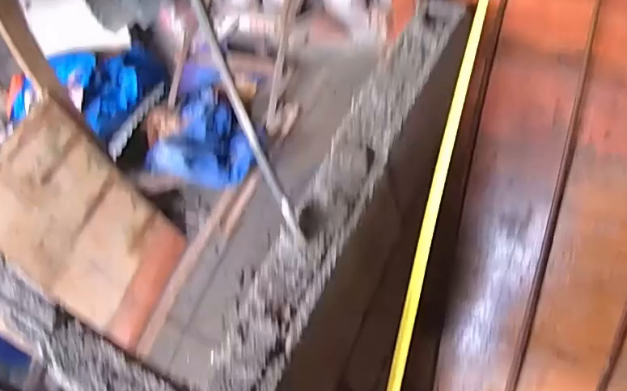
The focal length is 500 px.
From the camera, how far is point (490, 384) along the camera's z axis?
100.6cm

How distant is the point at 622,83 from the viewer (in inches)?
31.37

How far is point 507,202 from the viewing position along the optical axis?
961 millimetres

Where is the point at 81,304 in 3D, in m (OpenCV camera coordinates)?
(-1.235, 0.495, 2.330)

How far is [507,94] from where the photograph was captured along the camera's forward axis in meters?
0.942

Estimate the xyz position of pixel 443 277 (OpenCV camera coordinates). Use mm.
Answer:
(281, 179, 1049)

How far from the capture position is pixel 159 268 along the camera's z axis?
2608 millimetres

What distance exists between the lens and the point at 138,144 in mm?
3033

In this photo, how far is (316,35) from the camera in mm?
3768

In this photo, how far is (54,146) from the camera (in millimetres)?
2167

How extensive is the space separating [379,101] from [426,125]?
0.308ft

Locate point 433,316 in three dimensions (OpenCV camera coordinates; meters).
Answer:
(0.264, 0.273, 1.075)

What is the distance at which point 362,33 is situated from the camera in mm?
3780
